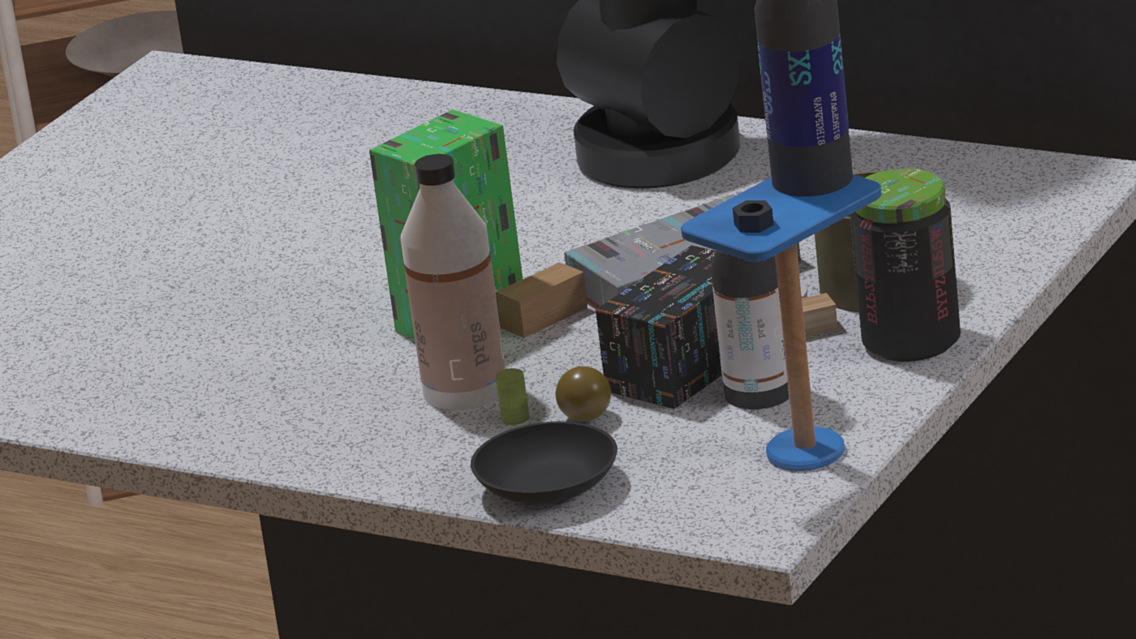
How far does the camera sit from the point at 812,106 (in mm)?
3122

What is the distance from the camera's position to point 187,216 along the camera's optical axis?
3746 mm

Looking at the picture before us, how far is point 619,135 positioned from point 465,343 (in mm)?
433

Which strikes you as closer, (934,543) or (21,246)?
(21,246)

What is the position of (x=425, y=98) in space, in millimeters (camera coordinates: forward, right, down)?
(3921, -129, -200)

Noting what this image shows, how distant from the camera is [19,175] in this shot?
12.688 ft

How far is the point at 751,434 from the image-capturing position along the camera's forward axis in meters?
3.271

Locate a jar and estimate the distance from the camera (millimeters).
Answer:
[906, 268], 3307 millimeters

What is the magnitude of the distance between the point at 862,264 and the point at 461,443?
0.337 meters

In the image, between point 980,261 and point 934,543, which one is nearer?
point 980,261

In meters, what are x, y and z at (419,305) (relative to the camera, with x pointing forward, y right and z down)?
(3.332, -0.114, -0.011)

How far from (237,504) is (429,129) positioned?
353mm

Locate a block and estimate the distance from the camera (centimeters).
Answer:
(819,315), 340.2 centimeters

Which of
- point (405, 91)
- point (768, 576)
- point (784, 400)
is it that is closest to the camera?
point (768, 576)

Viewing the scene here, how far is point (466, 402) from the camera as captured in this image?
335.8cm

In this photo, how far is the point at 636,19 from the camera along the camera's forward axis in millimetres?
3656

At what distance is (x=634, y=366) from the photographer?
332.8cm

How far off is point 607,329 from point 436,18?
744 mm

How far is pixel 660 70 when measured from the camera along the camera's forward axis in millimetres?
3645
